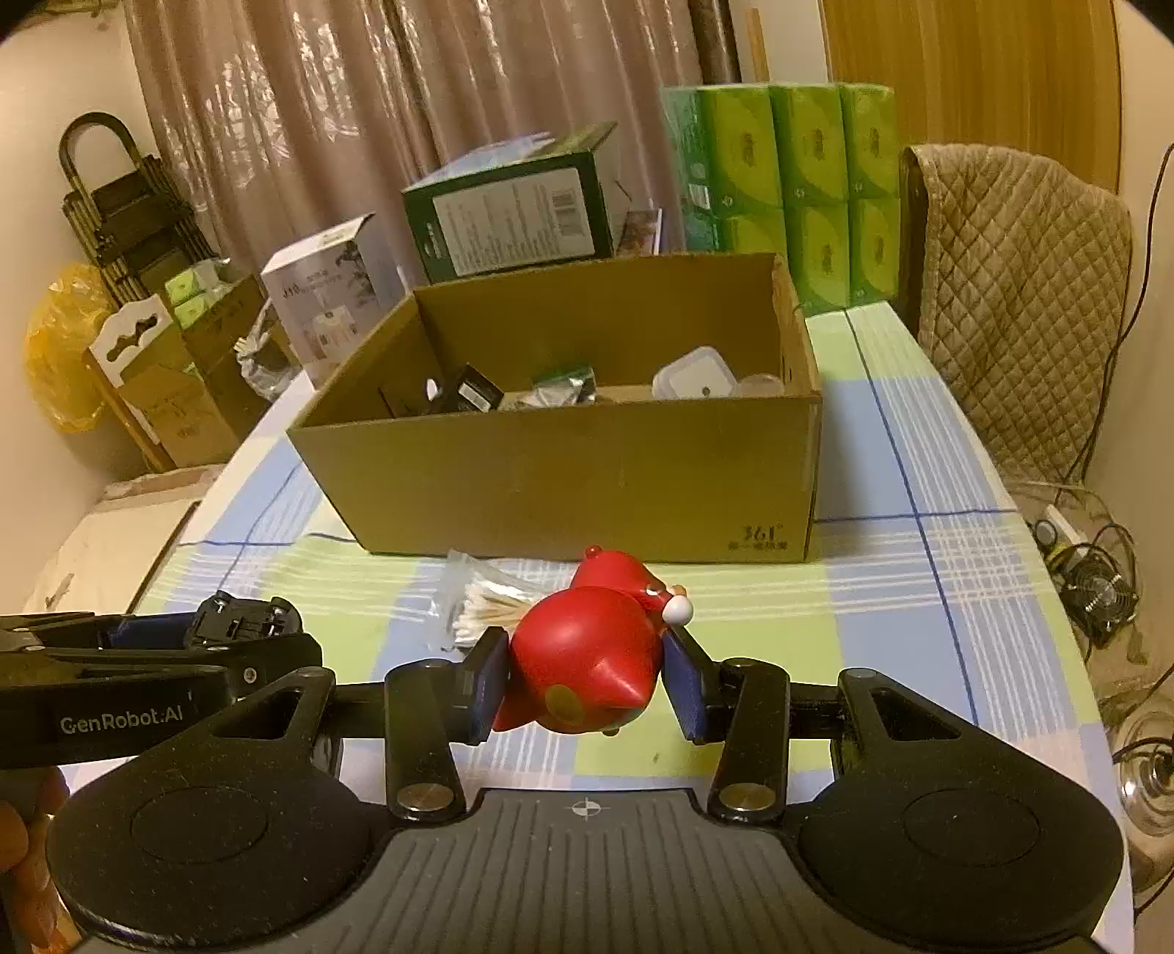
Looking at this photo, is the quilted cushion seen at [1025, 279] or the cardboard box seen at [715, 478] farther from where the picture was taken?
The quilted cushion.
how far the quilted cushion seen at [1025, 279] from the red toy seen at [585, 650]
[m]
0.794m.
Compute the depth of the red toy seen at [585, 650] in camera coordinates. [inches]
4.9in.
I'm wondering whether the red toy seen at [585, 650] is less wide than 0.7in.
No.
